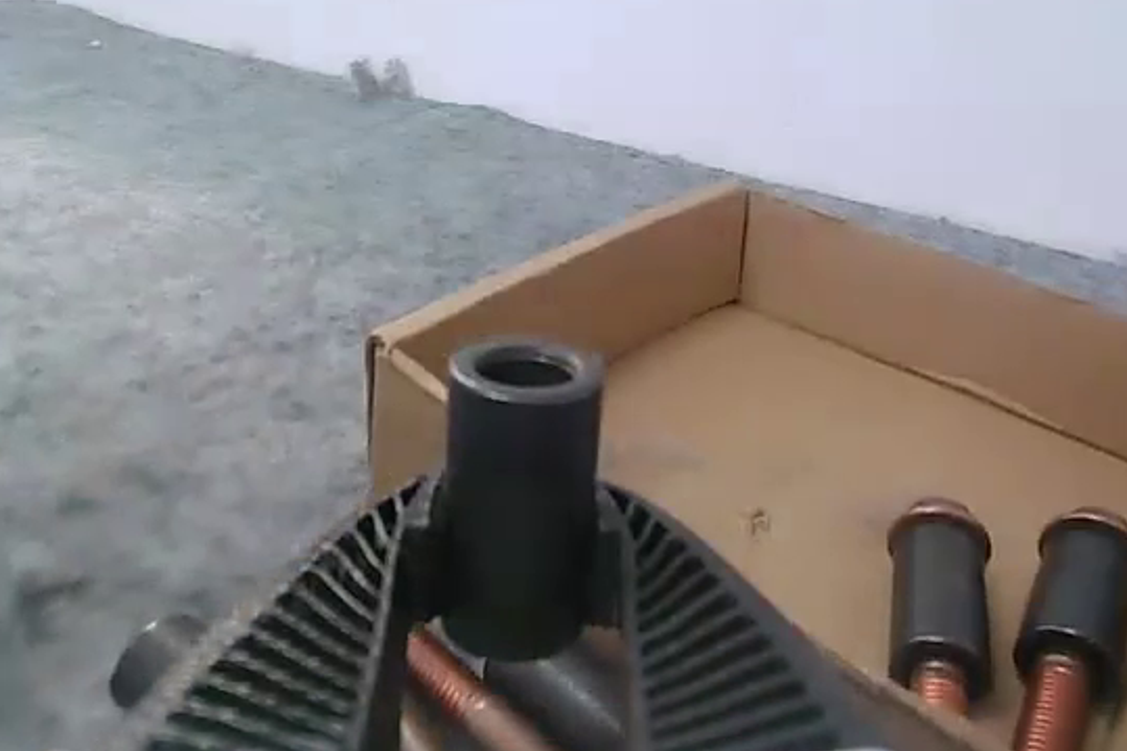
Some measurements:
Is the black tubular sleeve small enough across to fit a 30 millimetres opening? Yes.
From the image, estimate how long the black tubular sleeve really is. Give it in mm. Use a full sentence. Along its longest axis, the black tubular sleeve measures 38 millimetres.
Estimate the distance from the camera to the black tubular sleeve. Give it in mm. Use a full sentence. From the lens, the black tubular sleeve is about 105 millimetres away.
